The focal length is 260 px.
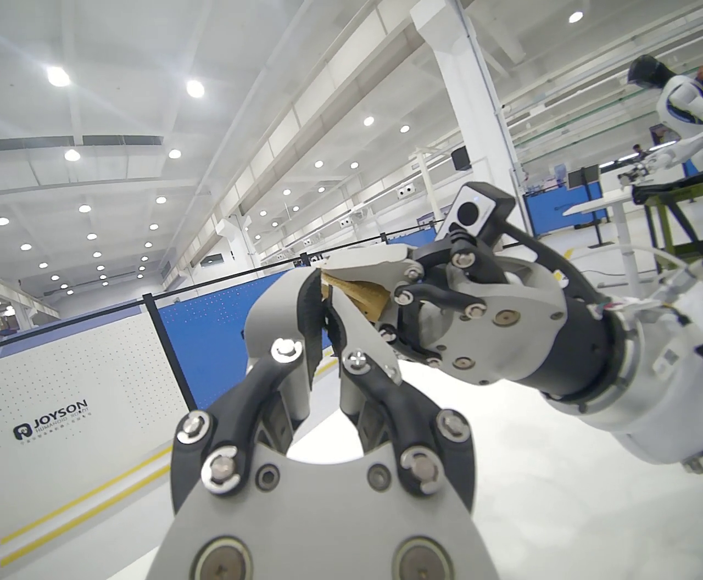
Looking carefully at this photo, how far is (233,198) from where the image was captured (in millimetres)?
6689

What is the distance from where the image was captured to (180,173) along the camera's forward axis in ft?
19.400

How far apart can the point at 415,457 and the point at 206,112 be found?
635.4 centimetres

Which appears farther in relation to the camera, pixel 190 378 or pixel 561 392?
pixel 190 378

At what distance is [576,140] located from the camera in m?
4.890

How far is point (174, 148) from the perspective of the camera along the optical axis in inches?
207.50

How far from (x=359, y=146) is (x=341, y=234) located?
7.370ft

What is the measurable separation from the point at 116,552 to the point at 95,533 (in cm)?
27.2

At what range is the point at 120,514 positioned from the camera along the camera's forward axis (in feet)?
4.592

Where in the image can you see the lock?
(359,293)

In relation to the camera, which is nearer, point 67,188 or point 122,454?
point 122,454

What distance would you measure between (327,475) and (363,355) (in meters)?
0.045

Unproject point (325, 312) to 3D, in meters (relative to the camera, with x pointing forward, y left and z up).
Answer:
(0.133, 0.004, -0.009)

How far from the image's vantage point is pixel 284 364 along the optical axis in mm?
92

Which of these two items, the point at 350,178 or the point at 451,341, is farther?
the point at 350,178

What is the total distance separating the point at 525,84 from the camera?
507.3 cm

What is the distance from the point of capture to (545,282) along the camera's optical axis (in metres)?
0.155

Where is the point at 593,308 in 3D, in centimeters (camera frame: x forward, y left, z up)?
(16.2, -17.0, -1.0)
